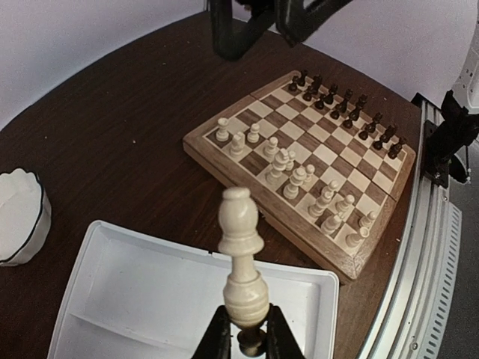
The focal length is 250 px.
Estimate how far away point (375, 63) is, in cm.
57.0
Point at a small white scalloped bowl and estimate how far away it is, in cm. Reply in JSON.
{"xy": [25, 209], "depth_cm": 25.9}
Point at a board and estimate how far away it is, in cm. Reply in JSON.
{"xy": [341, 157], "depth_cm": 35.0}
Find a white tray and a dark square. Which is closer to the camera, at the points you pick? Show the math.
White tray: pixel (144, 295), depth ≈ 24.1 cm
Dark square: pixel (253, 162), depth ≈ 32.6 cm
Depths: 24.1 < 32.6
Closer: white tray
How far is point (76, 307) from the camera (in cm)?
20.3
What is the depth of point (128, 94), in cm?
40.9
